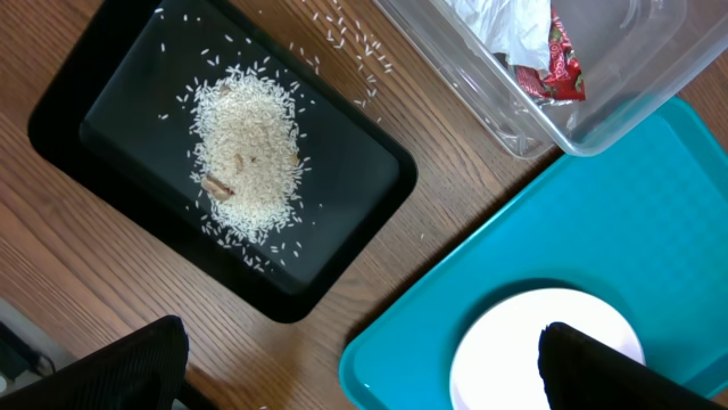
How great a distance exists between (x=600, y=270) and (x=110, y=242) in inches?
18.57

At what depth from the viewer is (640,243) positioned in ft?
1.172

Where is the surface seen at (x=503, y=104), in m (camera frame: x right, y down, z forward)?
(0.119, -0.089, 0.321)

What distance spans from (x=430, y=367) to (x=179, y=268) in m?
0.268

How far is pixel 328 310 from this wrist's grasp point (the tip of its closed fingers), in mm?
281

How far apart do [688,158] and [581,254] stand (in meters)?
0.130

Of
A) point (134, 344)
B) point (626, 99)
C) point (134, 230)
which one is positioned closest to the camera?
point (134, 344)

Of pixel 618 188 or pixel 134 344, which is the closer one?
pixel 134 344

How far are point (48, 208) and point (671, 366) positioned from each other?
637 millimetres

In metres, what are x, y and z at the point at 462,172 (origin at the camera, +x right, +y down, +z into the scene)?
(0.088, -0.031, 0.342)

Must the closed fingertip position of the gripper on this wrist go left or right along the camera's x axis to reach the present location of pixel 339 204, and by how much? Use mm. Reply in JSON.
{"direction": "left", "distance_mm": 24}

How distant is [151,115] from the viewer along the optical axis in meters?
0.322

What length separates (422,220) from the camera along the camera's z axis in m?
0.350

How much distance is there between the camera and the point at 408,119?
331 mm

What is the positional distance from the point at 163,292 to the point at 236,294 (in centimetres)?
7.2

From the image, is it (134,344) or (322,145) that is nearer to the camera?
(134,344)

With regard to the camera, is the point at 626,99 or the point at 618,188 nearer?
the point at 626,99

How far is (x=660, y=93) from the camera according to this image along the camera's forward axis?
0.754 ft

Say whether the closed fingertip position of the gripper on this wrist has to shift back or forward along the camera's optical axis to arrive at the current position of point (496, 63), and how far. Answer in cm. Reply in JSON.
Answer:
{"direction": "forward", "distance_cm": 14.4}

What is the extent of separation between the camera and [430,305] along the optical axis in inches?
14.32

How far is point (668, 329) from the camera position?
0.376 metres

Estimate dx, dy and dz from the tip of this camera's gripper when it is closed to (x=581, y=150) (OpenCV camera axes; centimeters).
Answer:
(14.0, -7.0, 14.3)

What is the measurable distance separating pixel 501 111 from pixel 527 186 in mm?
71

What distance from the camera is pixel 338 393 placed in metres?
0.382

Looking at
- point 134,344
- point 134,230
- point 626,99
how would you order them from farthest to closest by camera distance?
point 134,230 > point 626,99 > point 134,344

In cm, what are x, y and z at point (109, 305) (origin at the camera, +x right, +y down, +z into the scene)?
(-25.1, 9.7, 35.7)

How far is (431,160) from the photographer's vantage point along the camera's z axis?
0.339m
